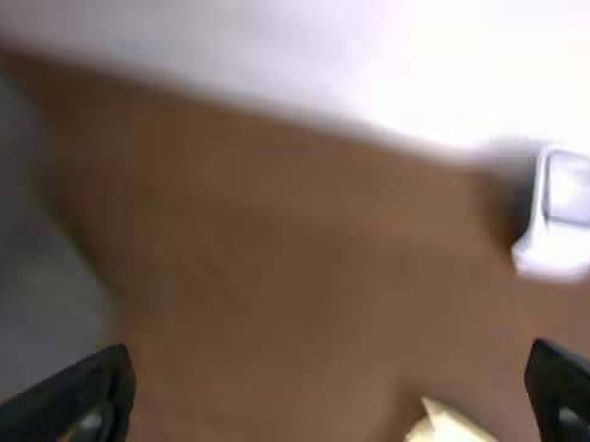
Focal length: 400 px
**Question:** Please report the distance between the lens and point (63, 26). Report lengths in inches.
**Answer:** 21.2 inches

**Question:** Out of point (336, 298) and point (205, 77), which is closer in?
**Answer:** point (336, 298)

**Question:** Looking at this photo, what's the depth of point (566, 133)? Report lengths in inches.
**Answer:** 18.7 inches

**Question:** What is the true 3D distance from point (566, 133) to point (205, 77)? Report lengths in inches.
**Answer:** 18.8 inches

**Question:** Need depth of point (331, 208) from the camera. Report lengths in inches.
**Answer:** 19.2 inches

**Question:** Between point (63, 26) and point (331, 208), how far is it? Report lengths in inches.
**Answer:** 16.4 inches

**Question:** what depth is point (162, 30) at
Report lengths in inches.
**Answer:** 19.6 inches

